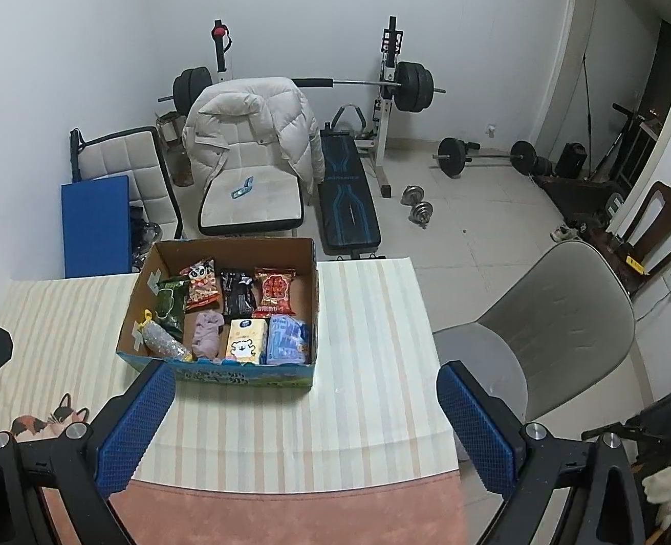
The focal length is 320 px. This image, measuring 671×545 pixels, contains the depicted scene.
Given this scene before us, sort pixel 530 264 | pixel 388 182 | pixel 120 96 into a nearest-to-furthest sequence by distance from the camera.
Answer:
pixel 120 96
pixel 530 264
pixel 388 182

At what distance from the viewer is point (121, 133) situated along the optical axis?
900 mm

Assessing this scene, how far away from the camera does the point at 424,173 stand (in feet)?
7.122

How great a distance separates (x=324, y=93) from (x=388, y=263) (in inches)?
65.83

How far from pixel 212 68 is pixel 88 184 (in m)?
1.236

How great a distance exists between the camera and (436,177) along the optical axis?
7.082 feet

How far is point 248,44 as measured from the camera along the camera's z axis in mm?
1535

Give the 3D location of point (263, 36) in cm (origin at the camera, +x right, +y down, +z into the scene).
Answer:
(-40.7, -145.8, 151.1)

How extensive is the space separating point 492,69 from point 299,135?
5.621ft

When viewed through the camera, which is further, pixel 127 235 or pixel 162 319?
pixel 127 235

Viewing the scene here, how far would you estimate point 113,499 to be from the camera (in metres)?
0.343

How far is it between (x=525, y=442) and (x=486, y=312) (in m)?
0.974

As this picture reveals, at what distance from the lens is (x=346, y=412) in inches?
19.93

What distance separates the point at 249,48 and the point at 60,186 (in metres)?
1.402

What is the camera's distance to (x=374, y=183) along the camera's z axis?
2042 millimetres

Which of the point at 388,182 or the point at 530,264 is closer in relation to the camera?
the point at 530,264

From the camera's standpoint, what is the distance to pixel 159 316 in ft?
1.764

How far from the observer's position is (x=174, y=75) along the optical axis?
1.578m

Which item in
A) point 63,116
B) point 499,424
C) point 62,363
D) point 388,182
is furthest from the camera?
point 388,182

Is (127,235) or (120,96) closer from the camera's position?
(127,235)

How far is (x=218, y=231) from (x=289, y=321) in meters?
0.771

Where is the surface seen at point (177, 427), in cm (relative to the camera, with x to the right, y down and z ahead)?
(-27.2, 27.4, 45.7)

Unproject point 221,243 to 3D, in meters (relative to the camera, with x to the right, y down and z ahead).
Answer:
(-0.222, -0.058, 0.591)
